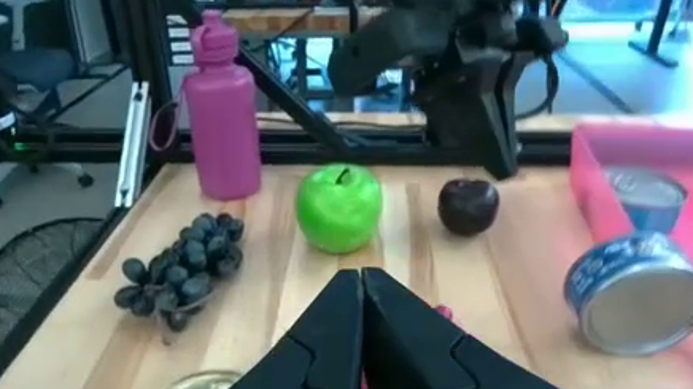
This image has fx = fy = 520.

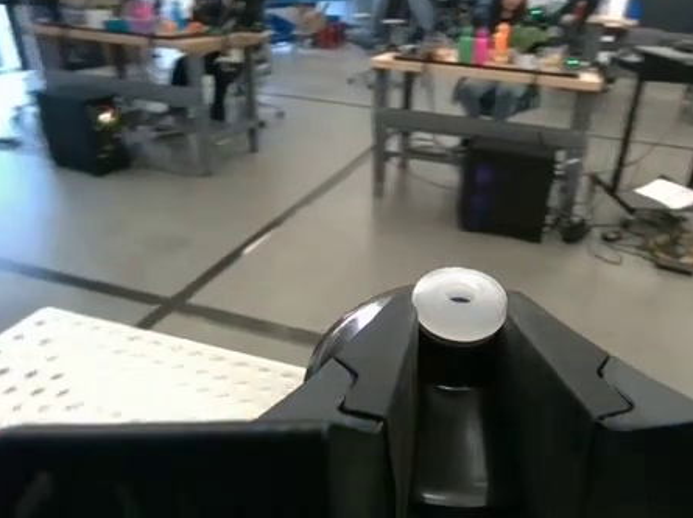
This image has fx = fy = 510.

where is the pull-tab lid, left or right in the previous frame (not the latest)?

Left

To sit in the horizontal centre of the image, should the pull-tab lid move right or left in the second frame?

Left

